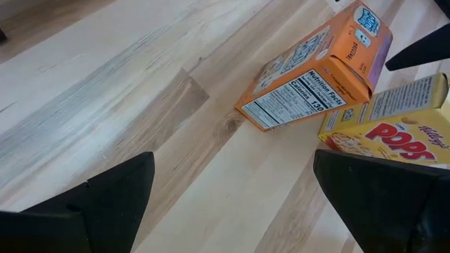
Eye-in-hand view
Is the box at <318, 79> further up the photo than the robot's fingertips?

Yes.

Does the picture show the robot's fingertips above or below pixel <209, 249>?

Above.

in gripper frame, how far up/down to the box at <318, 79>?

Up by 2.4 cm.

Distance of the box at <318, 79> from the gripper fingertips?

9.8 cm.

